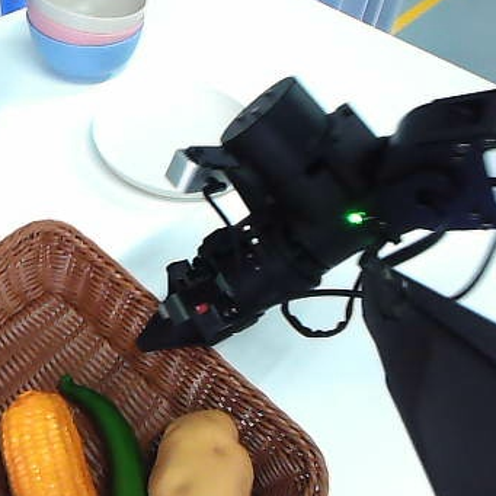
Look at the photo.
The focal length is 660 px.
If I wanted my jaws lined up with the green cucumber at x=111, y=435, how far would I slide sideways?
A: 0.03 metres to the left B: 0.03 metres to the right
A
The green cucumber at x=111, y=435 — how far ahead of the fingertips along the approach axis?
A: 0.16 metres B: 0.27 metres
B
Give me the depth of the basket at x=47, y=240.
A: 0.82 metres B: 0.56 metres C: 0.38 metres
B
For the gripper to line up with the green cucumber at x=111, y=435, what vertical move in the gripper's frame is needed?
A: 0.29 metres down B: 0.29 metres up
A
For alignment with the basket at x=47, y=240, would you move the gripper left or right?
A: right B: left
B
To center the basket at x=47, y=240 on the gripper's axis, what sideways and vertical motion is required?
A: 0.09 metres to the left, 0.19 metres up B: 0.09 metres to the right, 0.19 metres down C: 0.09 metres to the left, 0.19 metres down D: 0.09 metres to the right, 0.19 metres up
C
